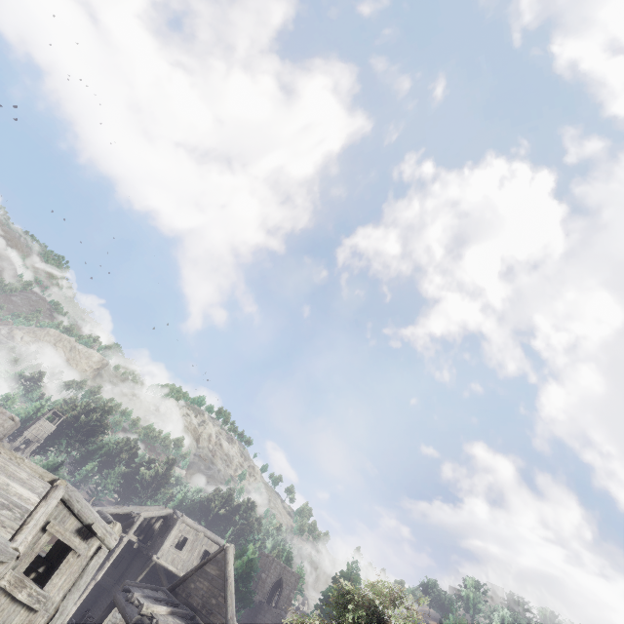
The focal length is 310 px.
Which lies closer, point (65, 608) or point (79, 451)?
point (65, 608)

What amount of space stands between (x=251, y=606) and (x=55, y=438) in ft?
239

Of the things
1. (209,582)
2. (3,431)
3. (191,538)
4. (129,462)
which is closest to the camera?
(209,582)

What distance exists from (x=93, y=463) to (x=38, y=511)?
7427cm

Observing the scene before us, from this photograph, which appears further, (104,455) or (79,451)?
(79,451)

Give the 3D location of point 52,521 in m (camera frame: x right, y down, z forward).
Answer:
(-7.52, 6.05, 9.03)

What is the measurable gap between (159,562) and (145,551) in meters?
2.20

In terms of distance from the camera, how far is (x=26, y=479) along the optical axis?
8.80 meters

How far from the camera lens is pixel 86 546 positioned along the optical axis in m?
9.27

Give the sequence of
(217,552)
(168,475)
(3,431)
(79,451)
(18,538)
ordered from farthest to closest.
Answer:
(79,451), (168,475), (3,431), (217,552), (18,538)

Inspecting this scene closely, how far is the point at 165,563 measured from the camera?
77.9 ft

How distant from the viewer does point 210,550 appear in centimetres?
2583

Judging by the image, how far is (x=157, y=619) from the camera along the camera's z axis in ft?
44.9

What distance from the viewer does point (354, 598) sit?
31.0 feet

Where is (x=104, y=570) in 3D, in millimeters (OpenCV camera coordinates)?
(-15419, 19264, 23219)

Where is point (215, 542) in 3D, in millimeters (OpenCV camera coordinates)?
(-8114, 19481, 26359)

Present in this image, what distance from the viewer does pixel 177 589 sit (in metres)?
18.0

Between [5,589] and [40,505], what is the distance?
215 centimetres

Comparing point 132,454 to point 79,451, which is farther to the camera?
point 79,451

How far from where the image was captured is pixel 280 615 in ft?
117

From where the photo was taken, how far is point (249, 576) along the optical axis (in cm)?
2908

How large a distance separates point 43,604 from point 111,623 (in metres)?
21.3

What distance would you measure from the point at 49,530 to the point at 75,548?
2.98 feet
